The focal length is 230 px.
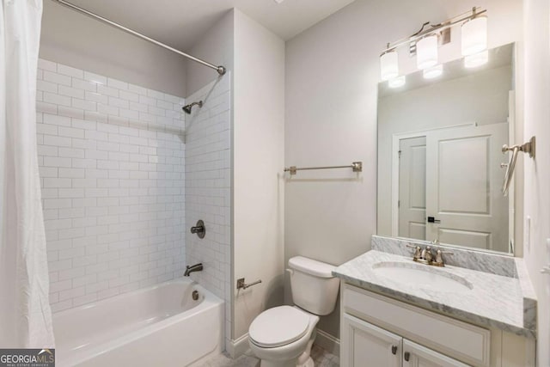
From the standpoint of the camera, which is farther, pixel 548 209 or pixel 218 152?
pixel 218 152

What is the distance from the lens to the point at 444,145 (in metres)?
1.35

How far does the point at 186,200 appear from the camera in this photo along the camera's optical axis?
92.2 inches

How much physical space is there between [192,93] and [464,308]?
8.11 feet

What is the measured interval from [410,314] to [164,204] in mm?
2095

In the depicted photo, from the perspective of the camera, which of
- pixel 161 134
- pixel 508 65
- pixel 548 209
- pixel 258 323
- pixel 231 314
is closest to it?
pixel 548 209

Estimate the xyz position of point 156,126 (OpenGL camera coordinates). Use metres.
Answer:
(-1.12, 0.54, -2.20)

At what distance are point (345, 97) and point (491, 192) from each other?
1.06 meters

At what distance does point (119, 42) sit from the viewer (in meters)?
1.99

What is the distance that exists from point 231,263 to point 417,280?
1.23m

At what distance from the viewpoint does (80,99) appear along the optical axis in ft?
5.90

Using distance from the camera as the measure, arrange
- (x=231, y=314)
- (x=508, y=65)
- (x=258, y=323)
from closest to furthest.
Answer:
(x=508, y=65) → (x=258, y=323) → (x=231, y=314)

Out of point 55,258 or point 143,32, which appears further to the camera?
point 143,32

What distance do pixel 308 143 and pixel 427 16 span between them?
109 centimetres

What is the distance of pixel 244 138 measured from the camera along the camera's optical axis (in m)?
1.84

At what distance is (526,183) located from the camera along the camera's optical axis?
3.41ft

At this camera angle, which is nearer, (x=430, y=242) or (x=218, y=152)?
(x=430, y=242)

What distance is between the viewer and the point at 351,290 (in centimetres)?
118

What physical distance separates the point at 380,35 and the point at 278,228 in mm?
1660

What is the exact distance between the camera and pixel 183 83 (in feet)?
7.85

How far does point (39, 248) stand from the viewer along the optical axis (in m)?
0.92

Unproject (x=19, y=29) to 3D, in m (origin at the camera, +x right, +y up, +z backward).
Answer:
(-0.96, 0.58, -0.87)

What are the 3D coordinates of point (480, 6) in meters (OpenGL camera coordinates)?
(1.09, 0.93, -1.23)
